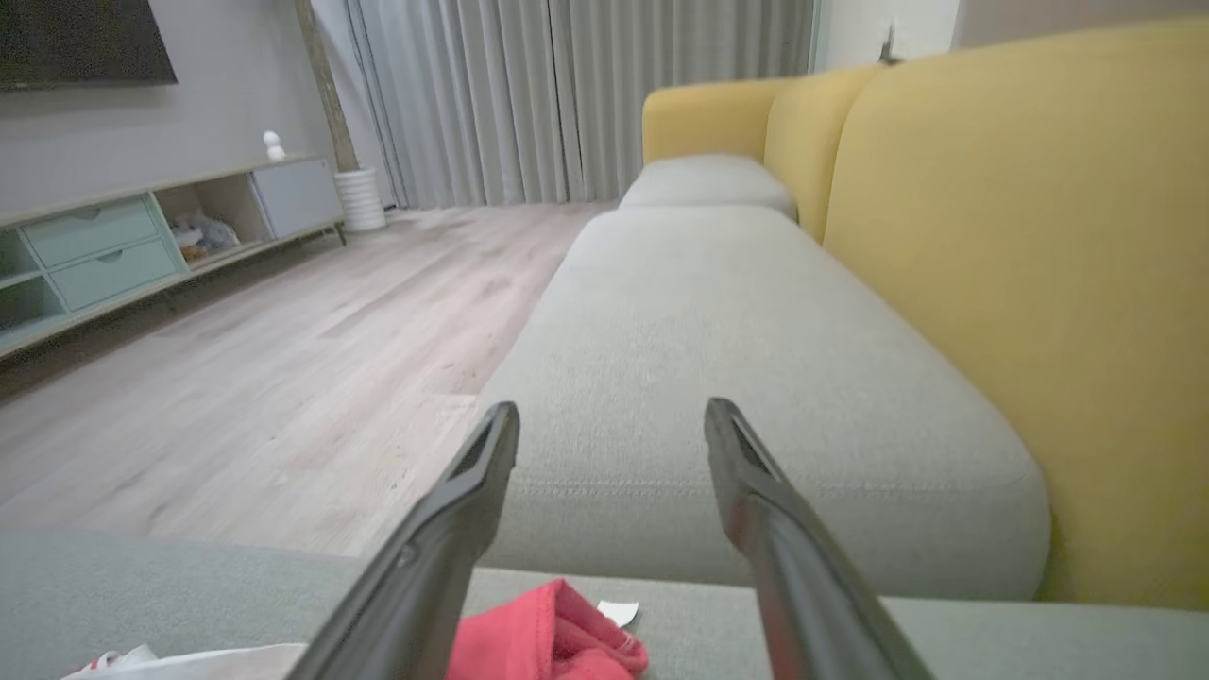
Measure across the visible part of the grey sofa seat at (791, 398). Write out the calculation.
True size ~ 53.5 cm
Edges: (491, 379), (997, 412)
Size in pixels = sqrt((997 - 491)**2 + (412 - 379)**2) = 507 px
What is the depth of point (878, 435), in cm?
41.1
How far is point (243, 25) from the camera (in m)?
2.292
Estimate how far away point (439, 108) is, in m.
3.183
